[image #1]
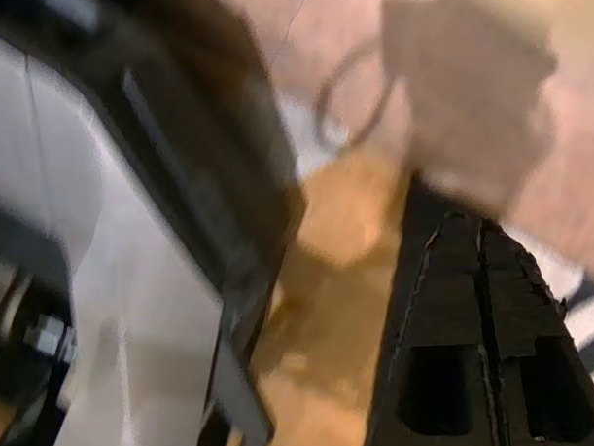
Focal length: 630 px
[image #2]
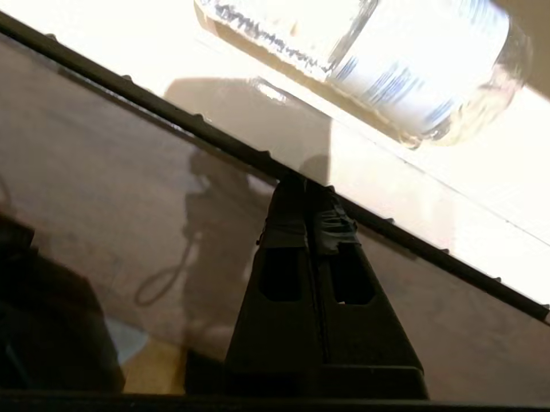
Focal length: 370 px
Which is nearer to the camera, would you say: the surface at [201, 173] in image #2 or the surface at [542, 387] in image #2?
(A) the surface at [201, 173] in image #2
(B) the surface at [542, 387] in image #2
A

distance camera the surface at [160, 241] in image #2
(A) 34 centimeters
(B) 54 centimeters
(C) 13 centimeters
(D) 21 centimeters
B

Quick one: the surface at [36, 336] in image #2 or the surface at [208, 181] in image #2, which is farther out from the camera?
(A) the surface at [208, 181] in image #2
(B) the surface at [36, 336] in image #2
A

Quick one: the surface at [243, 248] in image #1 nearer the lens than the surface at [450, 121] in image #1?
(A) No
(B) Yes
B

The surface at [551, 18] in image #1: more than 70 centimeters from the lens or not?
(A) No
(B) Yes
A

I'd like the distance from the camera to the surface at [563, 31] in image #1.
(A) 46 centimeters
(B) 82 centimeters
A

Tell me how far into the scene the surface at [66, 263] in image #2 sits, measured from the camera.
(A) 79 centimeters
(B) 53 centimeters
B

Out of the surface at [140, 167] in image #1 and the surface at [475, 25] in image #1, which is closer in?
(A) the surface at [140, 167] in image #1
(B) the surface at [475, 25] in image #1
A

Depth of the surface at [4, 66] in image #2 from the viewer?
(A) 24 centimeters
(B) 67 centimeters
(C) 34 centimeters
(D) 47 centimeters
D

